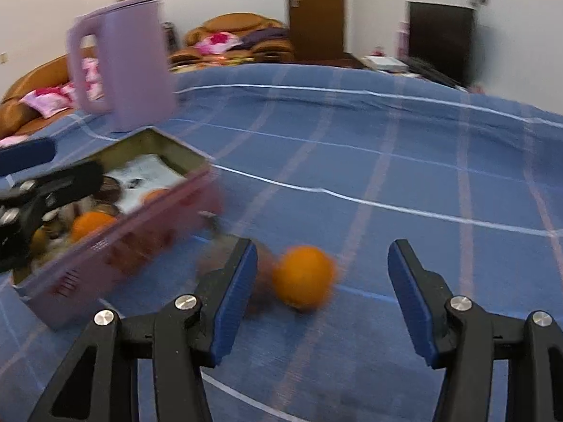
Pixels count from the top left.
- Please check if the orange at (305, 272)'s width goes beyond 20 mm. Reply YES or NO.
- YES
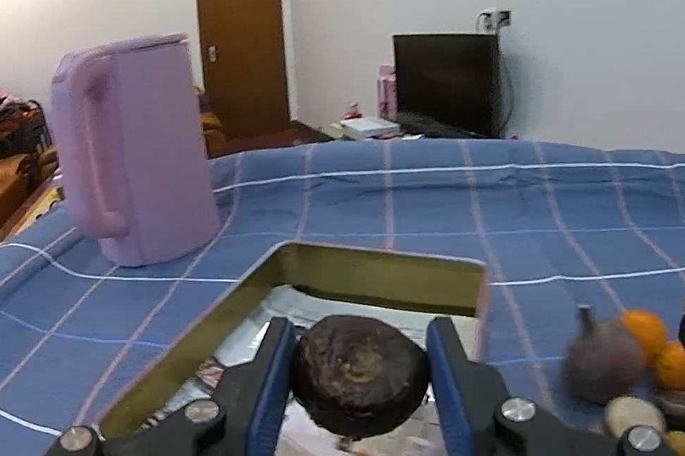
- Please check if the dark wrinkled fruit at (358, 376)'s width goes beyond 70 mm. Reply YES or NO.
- NO
